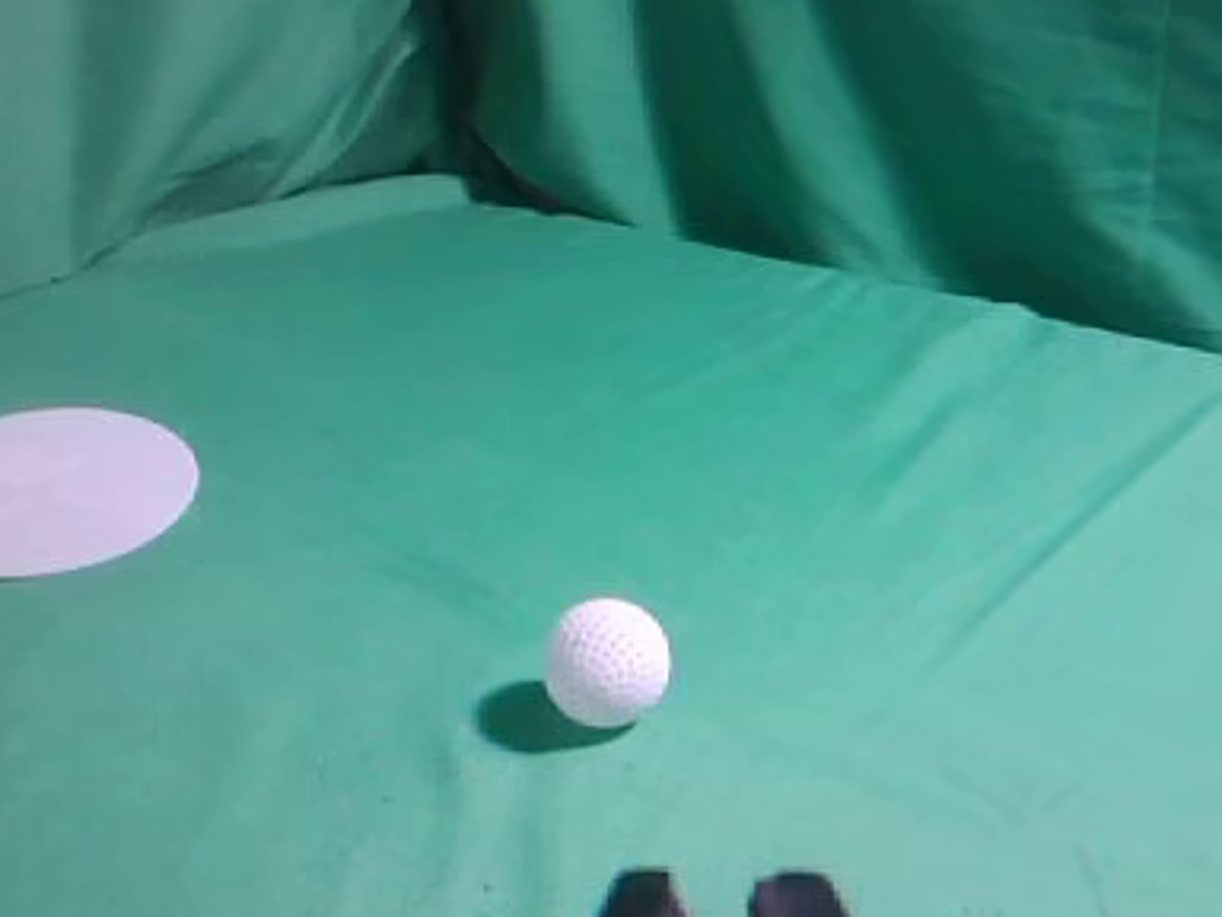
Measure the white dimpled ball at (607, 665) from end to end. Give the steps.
Real size ~ 3.9 cm
Edge pixels: (607, 600), (607, 727)
Apparent size = 727 - 600 = 127 px
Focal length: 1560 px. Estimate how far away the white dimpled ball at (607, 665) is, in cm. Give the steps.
Distance from the camera = focal length * real size / apparent size = 1560 * 3.9 / 127 = 47.9 cm
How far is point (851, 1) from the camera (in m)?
0.83
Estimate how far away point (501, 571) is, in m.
0.59
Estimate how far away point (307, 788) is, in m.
0.48
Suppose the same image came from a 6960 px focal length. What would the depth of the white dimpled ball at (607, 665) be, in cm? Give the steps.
Distance from the camera = focal length * real size / apparent size = 6960 * 3.9 / 127 = 213.7 cm
